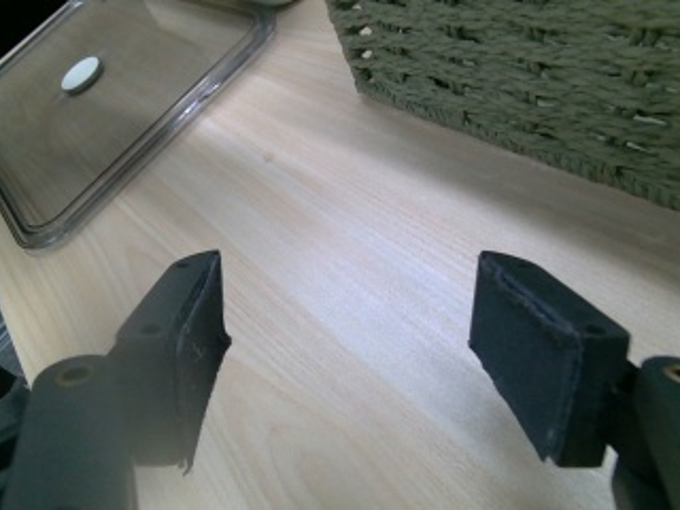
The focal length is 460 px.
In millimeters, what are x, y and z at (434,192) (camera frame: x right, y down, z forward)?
(35, -24, 176)

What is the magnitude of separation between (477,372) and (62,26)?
484 millimetres

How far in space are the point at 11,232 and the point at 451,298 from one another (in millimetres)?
250

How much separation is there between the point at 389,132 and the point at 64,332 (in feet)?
0.570

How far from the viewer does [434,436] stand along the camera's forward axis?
0.133 meters

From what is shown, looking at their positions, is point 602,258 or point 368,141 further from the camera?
point 368,141

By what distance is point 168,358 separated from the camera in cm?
6.7

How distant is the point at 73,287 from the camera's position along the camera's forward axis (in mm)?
219

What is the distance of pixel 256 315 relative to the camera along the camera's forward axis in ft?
0.573

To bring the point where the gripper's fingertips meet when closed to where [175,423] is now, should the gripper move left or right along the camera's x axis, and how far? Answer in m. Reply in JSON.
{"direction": "left", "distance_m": 0.026}

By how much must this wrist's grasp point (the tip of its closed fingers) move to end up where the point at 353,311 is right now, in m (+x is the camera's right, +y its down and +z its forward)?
(0.004, 0.012, 0.049)

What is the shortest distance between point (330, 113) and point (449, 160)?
0.068m

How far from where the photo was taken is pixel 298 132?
0.221m

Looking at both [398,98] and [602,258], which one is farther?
[398,98]

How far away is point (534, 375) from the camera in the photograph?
0.256ft

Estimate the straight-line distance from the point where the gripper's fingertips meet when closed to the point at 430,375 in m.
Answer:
0.049

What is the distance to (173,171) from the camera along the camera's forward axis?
0.788 ft

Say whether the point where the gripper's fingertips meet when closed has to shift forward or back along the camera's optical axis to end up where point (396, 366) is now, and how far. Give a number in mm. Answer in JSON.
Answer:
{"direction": "forward", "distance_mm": 34}

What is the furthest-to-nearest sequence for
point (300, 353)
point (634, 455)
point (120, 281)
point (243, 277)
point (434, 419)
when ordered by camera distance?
point (120, 281) → point (243, 277) → point (300, 353) → point (434, 419) → point (634, 455)

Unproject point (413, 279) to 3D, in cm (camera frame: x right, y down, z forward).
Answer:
(2.5, 0.8, 16.0)

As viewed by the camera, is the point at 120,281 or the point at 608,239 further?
the point at 120,281

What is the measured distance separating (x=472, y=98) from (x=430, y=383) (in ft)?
0.326

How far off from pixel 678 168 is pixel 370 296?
0.095 metres

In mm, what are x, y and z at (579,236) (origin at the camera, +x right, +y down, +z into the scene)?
(74, -6, 149)

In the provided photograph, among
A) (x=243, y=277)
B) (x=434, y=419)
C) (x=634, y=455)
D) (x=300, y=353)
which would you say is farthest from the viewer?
(x=243, y=277)

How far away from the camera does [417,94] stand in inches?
7.39

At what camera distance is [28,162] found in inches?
11.85
